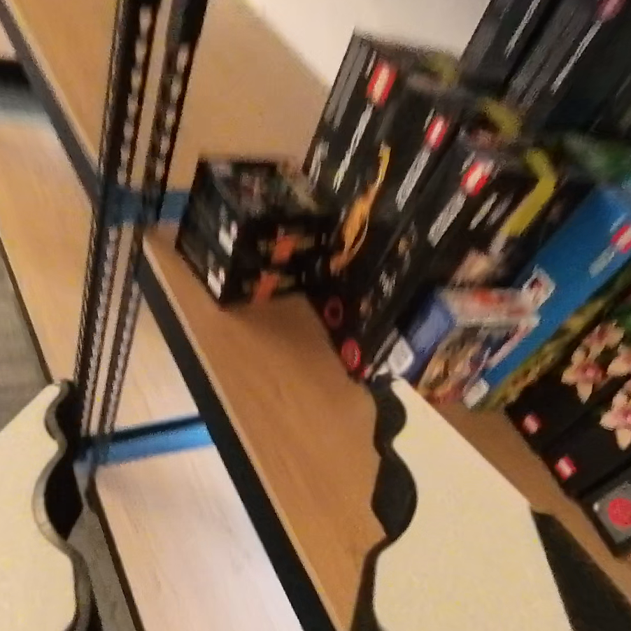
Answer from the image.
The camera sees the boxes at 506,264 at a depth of 62.9 cm.
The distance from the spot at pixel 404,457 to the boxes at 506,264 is 55.7 cm.
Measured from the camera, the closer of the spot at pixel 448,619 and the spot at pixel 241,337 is the spot at pixel 448,619.
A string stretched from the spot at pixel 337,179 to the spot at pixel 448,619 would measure 65.0 cm.
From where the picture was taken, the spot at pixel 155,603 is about 90.1 cm away.
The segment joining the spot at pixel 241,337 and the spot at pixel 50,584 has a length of 58.3 cm.
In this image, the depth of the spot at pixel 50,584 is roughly 6.7 cm.
